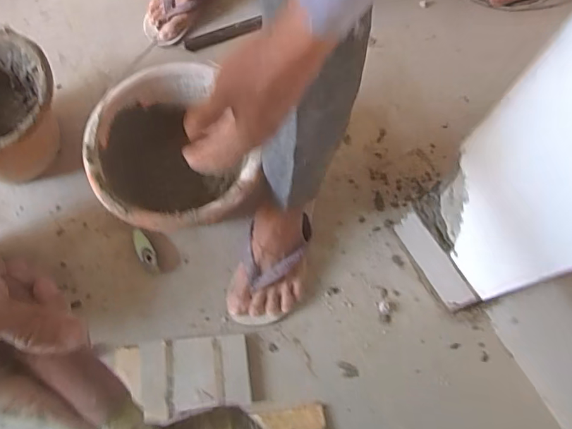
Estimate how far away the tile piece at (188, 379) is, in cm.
65.1
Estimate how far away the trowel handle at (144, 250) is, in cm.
73.0
